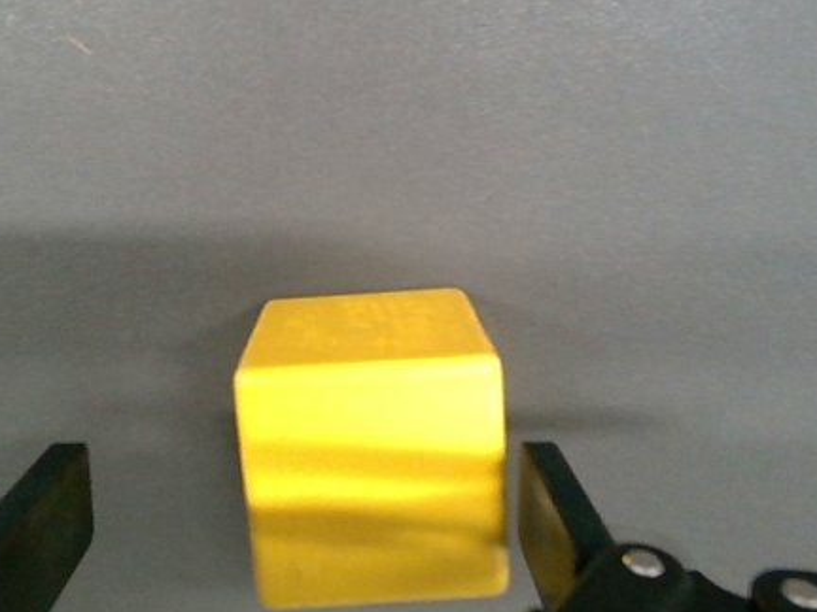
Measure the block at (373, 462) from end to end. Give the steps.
Physical span: about 6.4 cm
Edge pixels: (363, 295), (382, 601)
Apparent span = sqrt((382 - 363)^2 + (601 - 295)^2) = 307 px
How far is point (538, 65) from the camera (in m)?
0.174
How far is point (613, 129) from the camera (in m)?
0.176
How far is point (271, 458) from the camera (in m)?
0.134
